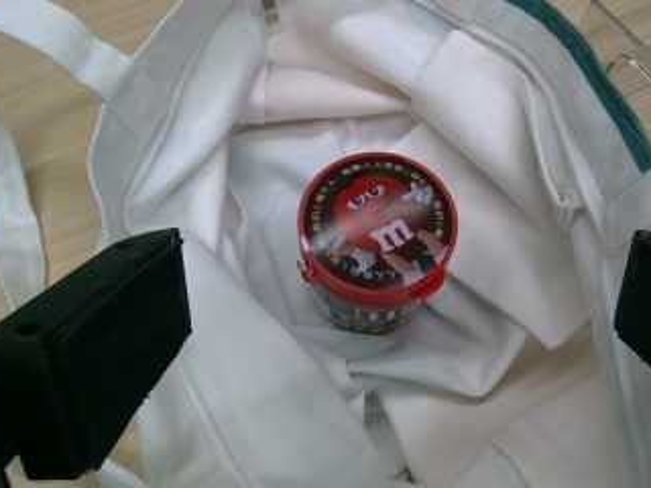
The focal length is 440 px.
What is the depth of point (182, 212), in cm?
21.5
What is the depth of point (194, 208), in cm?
21.7
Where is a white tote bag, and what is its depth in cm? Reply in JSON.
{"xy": [501, 397], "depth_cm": 21.2}
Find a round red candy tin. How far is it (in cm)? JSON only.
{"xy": [377, 214], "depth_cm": 17.3}
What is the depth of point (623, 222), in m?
0.171
